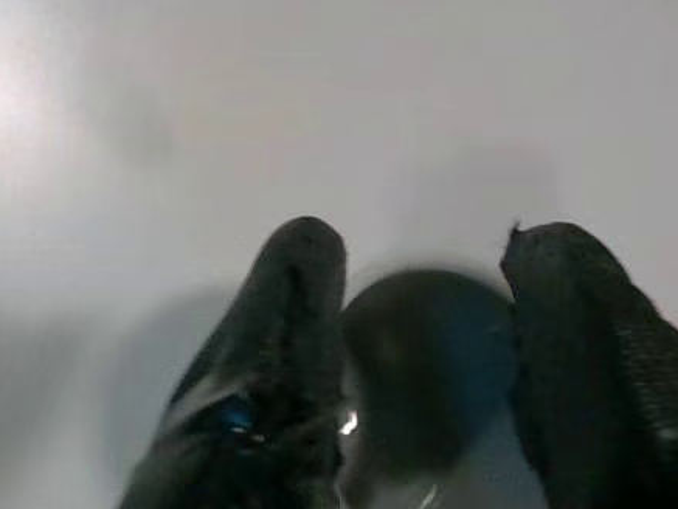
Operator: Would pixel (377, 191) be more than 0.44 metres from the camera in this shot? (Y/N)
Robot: N
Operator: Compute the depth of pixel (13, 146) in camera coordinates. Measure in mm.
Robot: about 212 millimetres
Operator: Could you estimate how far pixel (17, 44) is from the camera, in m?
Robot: about 0.226 metres
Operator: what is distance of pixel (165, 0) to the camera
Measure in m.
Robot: about 0.248 metres
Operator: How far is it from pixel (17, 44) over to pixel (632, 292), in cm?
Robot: about 22.7 centimetres
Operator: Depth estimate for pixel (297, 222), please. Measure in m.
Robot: about 0.098 metres
